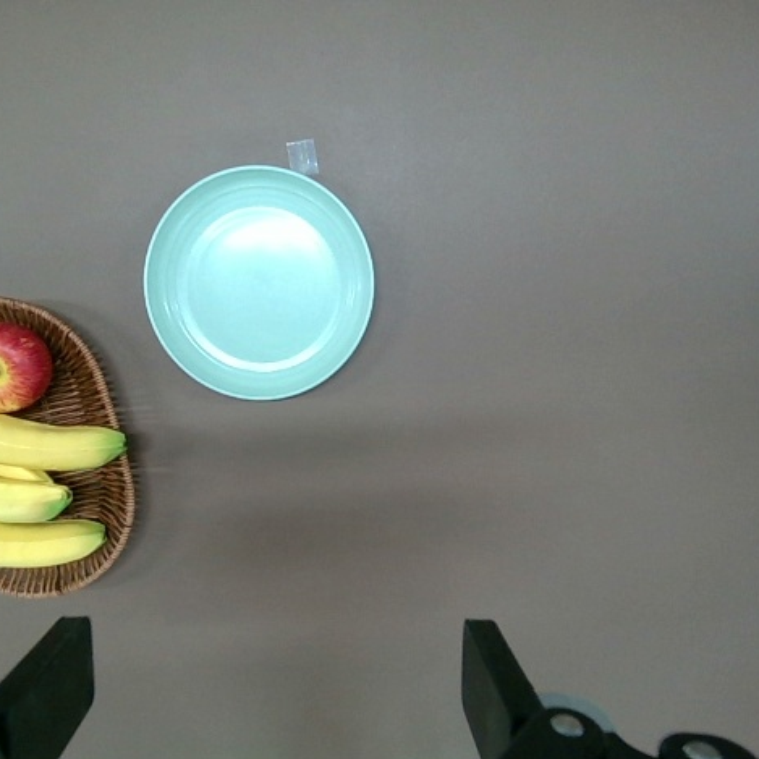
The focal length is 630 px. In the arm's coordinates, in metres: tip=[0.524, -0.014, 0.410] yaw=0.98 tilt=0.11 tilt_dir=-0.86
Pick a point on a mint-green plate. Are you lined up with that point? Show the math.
Mint-green plate: pixel (259, 282)
Going straight down, the gripper lands at: (320, 379)
Error right in the image ≈ -0.053 m
Error up in the image ≈ 0.084 m
Image right, in the arm's axes = (cos(yaw), sin(yaw)) = (cos(0.98), sin(0.98)) = (0.557, 0.830)
Image up, in the arm's axes = (-sin(yaw), cos(yaw)) = (-0.830, 0.557)
Move = error right × image right + error up × image up = -0.053 × (0.557, 0.830) + 0.084 × (-0.830, 0.557) = (-0.099, 0.003) m
Goal = tip + move = (0.524, -0.014) + (-0.099, 0.003) = (0.425, -0.011) m
Length of the move = √((-0.099)² + 0.003²) = 0.099 m
Lined up (within 0.02 m)? 0.099 ≥ 0.02, so no
